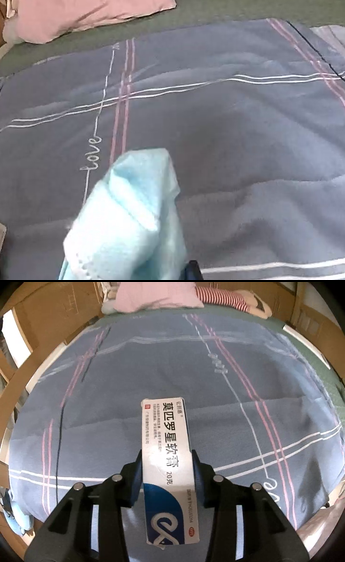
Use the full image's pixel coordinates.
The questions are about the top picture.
Give me the depth of the crumpled light-blue face mask @ (130, 230). Use a full sentence.
The distance from the camera to the crumpled light-blue face mask @ (130, 230) is 93 mm.
Given the spot at (217, 0) and the spot at (229, 211), return the one closer to the camera. Use a full sentence.
From the camera's viewpoint, the closer of the spot at (217, 0) and the spot at (229, 211) is the spot at (229, 211).
The spot at (106, 13) is how far from the camera? Use a full sentence.
From the viewpoint of this photo, the spot at (106, 13) is 770 mm away.
Which of the spot at (76, 241) and the spot at (227, 13) is the camera farther from? Use a full sentence.
Of the spot at (76, 241) and the spot at (227, 13), the more remote from the camera is the spot at (227, 13).
Depth estimate for the spot at (94, 250), please. Use a full sentence.
The spot at (94, 250) appears at a camera distance of 85 mm.
Along the viewing direction, how far away is the spot at (267, 52)? Use a full sentence.
The range from the camera to the spot at (267, 52) is 501 mm.
Report the point-to-point distance between the crumpled light-blue face mask @ (130, 230) and the spot at (76, 241). Use a full sentence.
The spot at (76, 241) lies at a distance from the crumpled light-blue face mask @ (130, 230) of about 18 mm.
